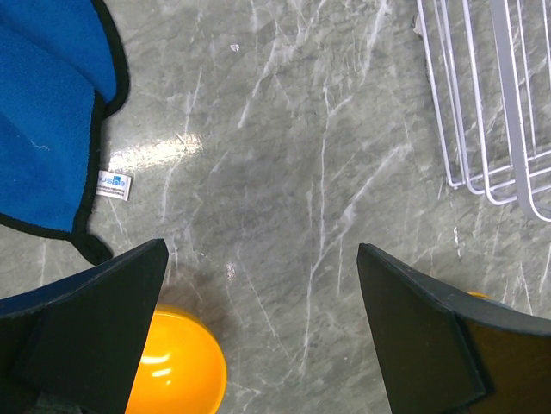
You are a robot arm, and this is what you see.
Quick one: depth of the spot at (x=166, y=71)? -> 0.274m
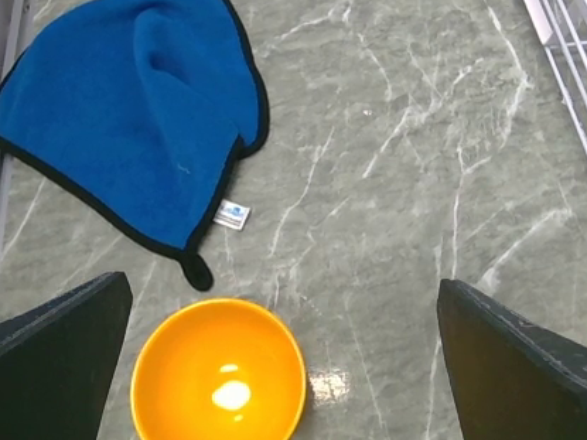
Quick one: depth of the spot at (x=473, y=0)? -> 0.543m
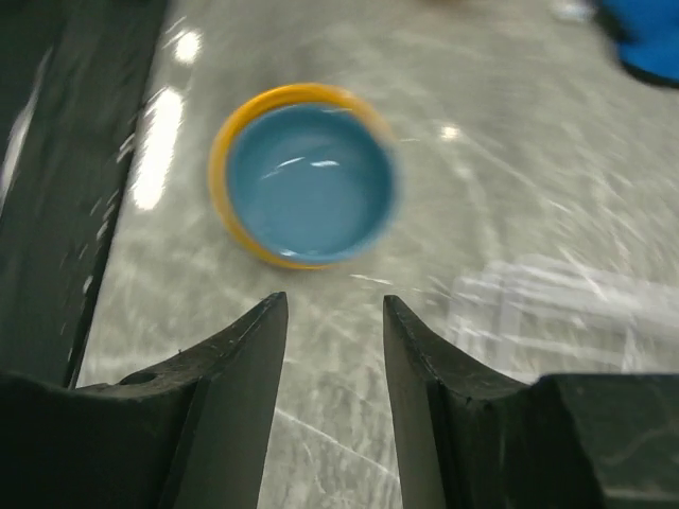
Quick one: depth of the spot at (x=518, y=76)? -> 0.395m
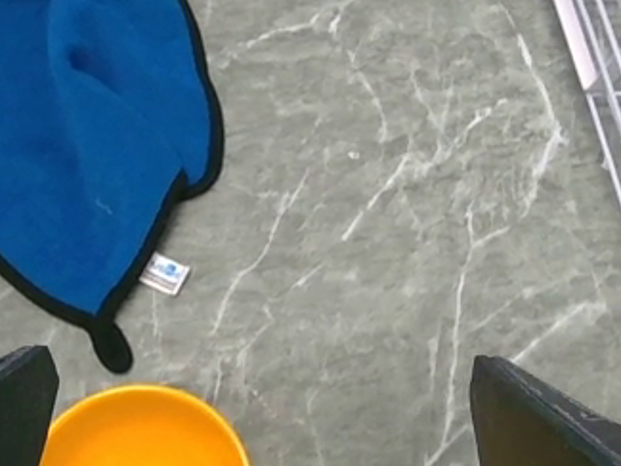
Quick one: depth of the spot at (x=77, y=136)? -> 0.467m
